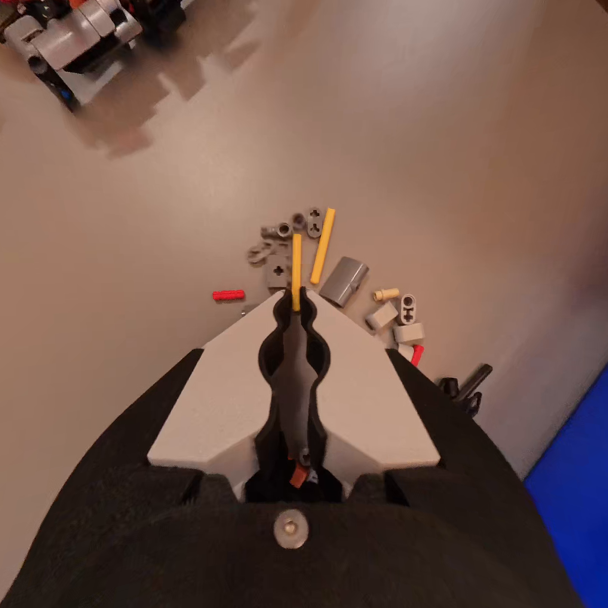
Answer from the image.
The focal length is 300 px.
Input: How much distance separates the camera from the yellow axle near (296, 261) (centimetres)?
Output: 15.2 cm
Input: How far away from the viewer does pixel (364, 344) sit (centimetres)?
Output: 9.7 cm
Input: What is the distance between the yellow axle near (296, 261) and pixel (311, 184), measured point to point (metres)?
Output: 0.044 m
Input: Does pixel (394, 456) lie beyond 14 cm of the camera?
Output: no
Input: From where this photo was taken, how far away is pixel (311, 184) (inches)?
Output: 6.4 in
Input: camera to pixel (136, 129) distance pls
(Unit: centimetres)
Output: 15.9 cm
